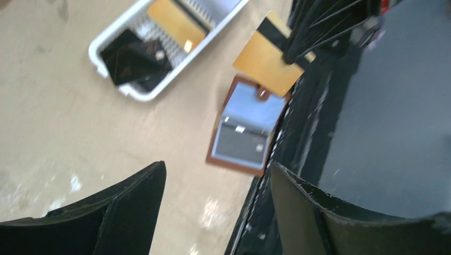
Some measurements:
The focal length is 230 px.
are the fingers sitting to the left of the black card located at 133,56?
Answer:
no
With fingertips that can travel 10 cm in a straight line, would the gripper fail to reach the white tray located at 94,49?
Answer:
yes
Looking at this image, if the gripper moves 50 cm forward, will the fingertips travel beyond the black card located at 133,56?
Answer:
yes
